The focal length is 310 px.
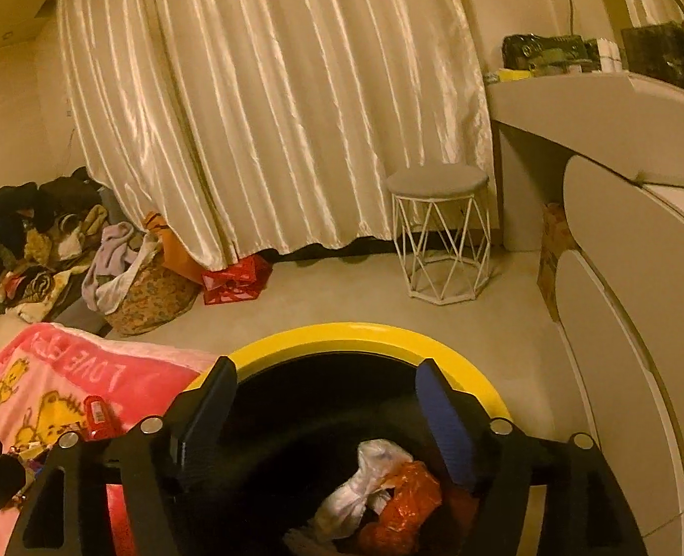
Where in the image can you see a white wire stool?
(441,236)

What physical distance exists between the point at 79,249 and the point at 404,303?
1.72 m

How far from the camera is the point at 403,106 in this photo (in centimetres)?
106.6

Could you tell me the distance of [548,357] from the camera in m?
0.73

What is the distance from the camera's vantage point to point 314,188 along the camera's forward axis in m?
1.28

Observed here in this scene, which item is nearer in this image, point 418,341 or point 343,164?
point 418,341

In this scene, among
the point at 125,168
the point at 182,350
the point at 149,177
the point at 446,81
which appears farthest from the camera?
the point at 125,168

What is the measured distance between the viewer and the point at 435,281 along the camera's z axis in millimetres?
1196

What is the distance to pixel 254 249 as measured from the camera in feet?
4.99

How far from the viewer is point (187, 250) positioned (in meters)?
1.39

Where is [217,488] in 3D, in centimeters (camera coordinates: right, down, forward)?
(-11.4, 19.7, 22.4)

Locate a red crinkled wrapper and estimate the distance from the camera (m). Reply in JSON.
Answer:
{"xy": [400, 510], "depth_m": 0.262}

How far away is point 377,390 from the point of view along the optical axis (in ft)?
0.94

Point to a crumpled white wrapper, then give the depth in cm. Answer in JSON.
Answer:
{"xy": [359, 489], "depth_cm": 30.1}

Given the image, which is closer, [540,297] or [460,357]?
[460,357]

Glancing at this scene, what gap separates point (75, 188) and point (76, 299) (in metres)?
0.71

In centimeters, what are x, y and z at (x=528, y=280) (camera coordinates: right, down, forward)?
(74.7, 0.4, 108.7)

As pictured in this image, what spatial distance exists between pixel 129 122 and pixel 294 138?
35.30 inches

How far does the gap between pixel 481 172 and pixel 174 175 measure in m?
1.30

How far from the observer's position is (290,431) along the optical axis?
0.29 metres
